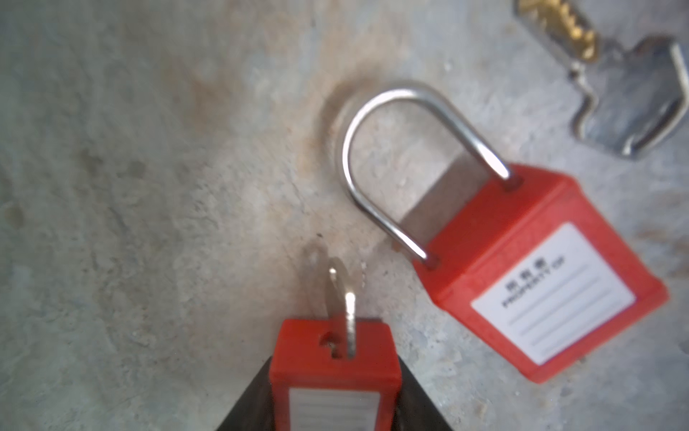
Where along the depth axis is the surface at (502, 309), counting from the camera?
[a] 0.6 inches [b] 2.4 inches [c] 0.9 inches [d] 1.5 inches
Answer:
[b] 2.4 inches
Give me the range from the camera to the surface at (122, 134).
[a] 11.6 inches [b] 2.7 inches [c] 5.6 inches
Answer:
[b] 2.7 inches
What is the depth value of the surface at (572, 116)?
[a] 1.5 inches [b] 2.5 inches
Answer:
[b] 2.5 inches
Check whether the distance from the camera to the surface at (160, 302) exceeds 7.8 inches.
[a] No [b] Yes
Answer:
[a] No
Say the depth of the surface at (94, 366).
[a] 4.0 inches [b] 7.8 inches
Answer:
[a] 4.0 inches
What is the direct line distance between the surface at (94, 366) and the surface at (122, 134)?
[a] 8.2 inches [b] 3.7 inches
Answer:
[b] 3.7 inches
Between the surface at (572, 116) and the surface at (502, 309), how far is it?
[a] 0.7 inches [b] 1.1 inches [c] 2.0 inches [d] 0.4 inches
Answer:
[c] 2.0 inches
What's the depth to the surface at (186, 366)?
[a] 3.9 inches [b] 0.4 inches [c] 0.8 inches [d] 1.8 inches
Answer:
[a] 3.9 inches
